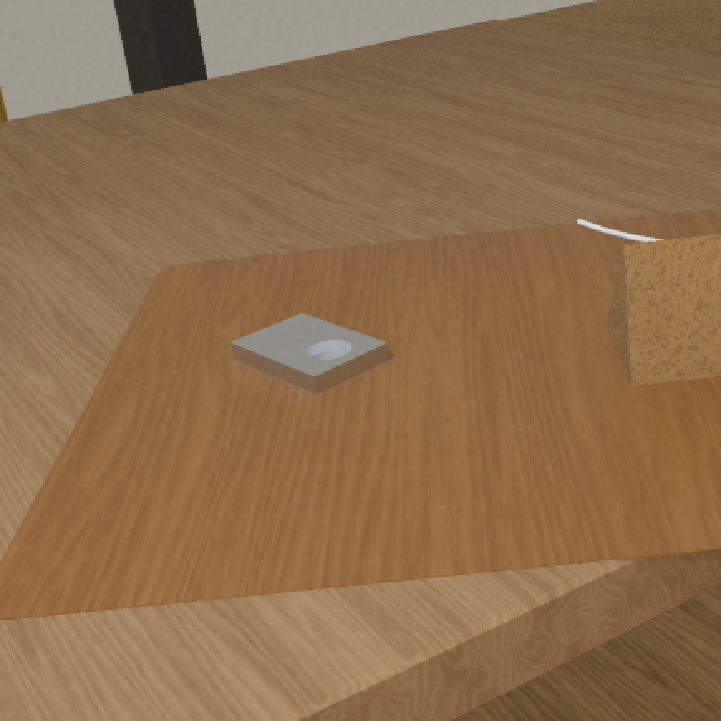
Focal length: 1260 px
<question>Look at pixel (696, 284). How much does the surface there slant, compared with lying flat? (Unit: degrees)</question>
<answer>90°</answer>
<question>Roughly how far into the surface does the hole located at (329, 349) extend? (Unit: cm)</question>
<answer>0.5cm</answer>
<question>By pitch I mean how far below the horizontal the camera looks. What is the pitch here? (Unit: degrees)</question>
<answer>24°</answer>
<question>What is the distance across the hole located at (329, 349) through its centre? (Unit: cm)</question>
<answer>2.0cm</answer>
